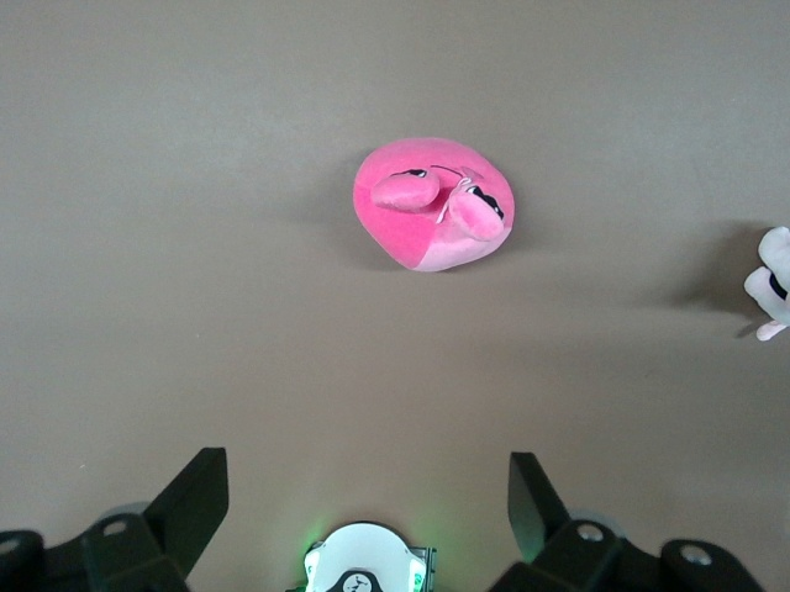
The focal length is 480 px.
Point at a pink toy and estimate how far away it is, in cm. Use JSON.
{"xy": [432, 200], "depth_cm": 42.0}
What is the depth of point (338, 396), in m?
0.656
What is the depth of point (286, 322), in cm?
63.7
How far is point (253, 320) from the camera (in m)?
0.640
